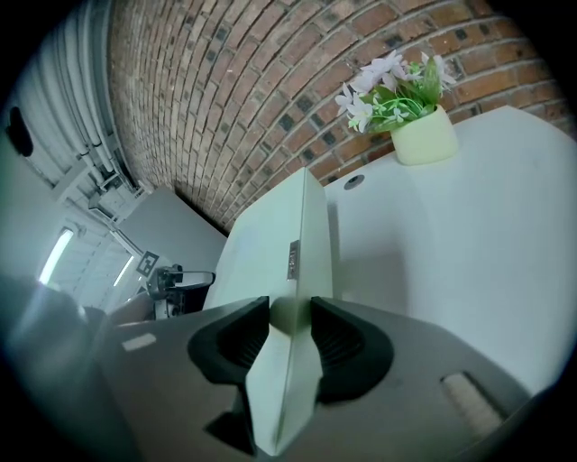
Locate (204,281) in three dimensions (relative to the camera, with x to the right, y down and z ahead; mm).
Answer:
(-157, 95, 224)

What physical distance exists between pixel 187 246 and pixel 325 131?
108.5 centimetres

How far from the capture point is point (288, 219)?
13.8 centimetres

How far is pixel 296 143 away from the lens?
1.271 ft

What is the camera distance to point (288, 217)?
0.140 m

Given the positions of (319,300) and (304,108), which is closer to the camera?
(319,300)

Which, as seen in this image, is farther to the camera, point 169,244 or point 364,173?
point 169,244

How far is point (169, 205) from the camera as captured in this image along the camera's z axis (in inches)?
33.33

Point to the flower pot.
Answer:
(419, 127)

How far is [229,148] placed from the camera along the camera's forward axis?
48.8cm

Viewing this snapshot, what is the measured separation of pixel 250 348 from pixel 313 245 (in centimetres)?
10.0

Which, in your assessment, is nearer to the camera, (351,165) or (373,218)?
(373,218)

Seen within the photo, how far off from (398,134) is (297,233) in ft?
0.835

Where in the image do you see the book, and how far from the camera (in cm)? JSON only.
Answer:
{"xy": [297, 235], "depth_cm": 12.4}

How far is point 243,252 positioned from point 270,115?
0.413m

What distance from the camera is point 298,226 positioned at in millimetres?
127

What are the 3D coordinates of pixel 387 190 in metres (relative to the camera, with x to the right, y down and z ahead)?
(0.182, -0.073, 0.213)

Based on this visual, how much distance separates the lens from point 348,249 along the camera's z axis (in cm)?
20.6

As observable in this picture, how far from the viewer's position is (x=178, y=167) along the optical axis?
71.5 centimetres
